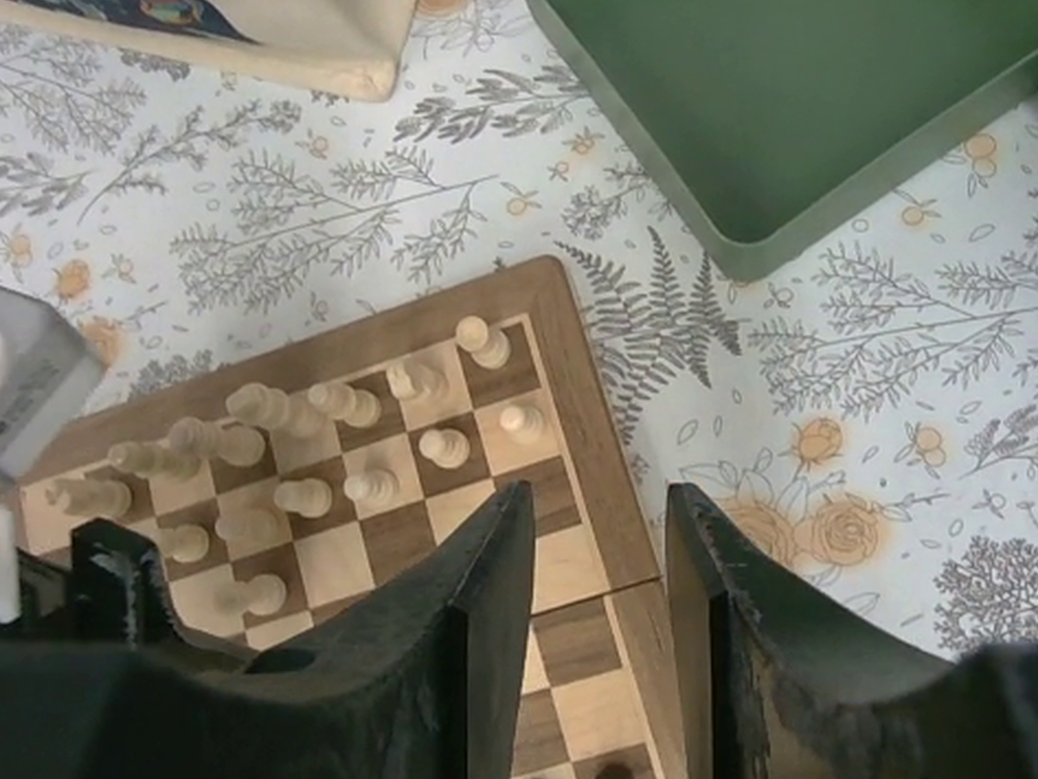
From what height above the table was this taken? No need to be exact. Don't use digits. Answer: Thirty-seven centimetres.
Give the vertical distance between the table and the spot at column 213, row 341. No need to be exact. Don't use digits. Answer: Zero centimetres.
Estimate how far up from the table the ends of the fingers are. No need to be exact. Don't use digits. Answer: Twenty-three centimetres.
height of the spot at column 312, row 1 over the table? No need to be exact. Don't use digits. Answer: Seven centimetres.
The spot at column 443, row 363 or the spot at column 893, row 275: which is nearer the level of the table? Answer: The spot at column 893, row 275.
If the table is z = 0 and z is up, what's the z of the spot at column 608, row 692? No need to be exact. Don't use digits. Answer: Three centimetres.
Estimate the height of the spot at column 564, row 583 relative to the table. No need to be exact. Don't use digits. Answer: Three centimetres.
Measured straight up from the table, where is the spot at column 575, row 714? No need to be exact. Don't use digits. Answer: Three centimetres.
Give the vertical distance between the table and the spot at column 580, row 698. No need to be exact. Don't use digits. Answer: Three centimetres.
